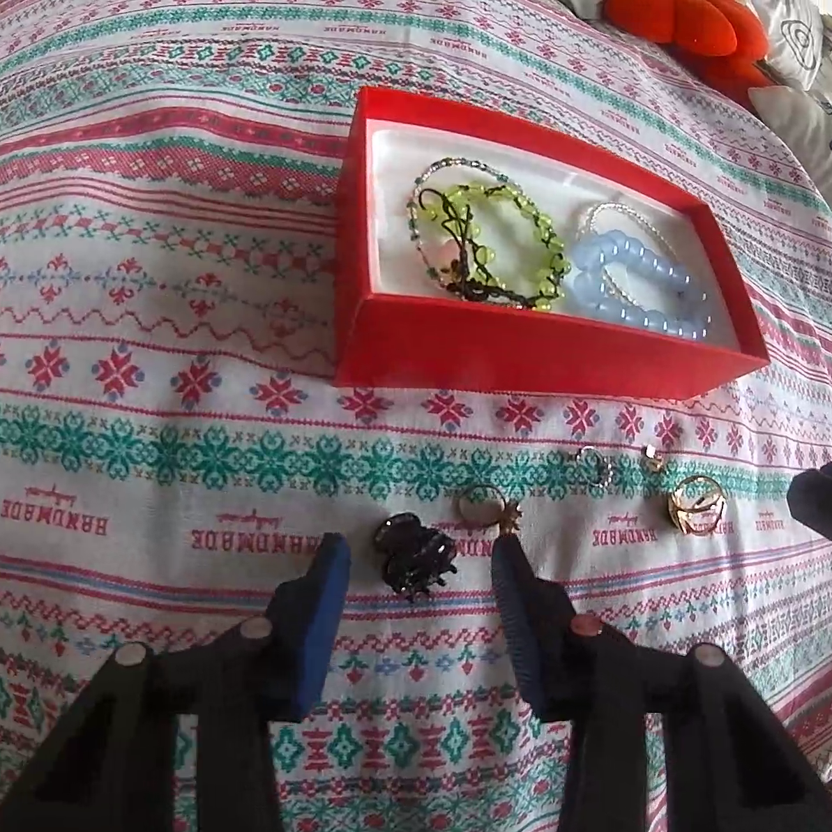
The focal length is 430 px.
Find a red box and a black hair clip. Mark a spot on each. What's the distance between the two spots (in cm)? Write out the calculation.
Red box: pixel (391, 341), depth ≈ 11.3 cm
Black hair clip: pixel (418, 552), depth ≈ 12.3 cm
Offset in the image plane ≈ 6.0 cm
Depth offset = 12.3 - 11.3 = 1.0 cm
Straight-line distance = √(offset in the image plane² + depth offset²) = √(6.0² + 1.0²) = 6.1 cm
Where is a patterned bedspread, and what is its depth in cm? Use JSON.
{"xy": [120, 439], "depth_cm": 11.0}
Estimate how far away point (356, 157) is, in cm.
11.1
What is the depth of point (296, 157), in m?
0.155
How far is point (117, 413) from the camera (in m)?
0.110
